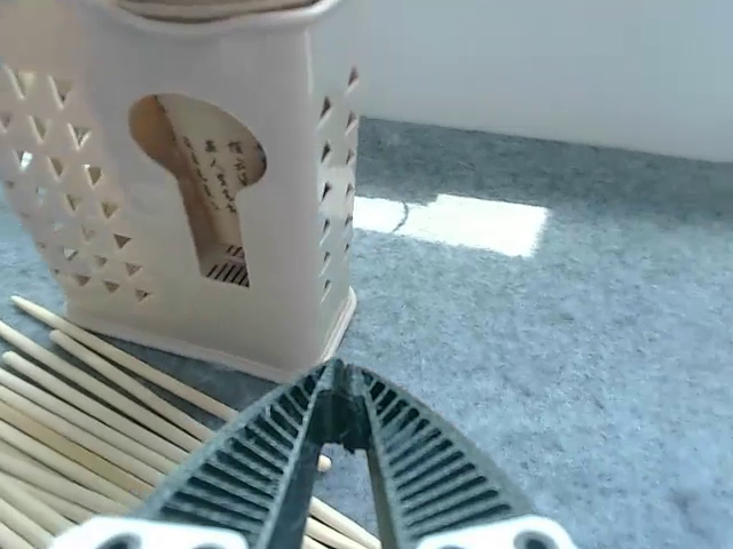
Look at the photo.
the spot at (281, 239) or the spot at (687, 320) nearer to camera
The closer one is the spot at (281, 239).
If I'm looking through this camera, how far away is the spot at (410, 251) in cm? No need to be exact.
I'd say 32 centimetres.
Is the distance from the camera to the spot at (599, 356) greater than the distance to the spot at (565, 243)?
No.
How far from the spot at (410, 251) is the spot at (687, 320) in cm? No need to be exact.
Estimated: 16 centimetres.
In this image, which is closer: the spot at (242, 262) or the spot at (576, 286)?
The spot at (242, 262), it seems.
